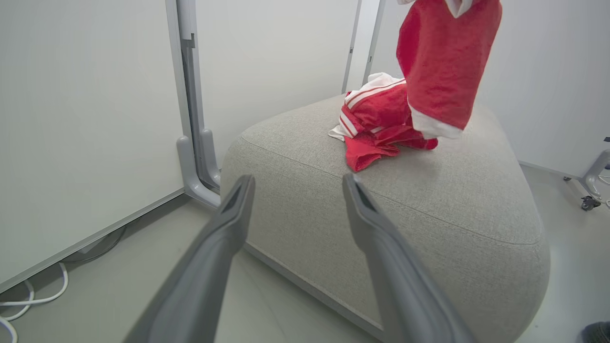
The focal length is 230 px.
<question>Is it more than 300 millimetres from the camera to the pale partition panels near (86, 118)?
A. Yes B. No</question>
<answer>A</answer>
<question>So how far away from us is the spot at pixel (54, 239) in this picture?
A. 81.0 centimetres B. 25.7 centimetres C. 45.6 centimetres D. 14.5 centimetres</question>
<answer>C</answer>
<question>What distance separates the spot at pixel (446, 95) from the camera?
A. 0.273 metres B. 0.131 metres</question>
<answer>A</answer>
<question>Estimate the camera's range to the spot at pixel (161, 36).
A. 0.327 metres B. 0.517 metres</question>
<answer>B</answer>
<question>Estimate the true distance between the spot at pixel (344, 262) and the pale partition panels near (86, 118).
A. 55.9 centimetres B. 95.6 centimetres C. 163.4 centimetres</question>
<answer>A</answer>
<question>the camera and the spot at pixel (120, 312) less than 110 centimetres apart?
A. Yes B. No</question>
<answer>A</answer>
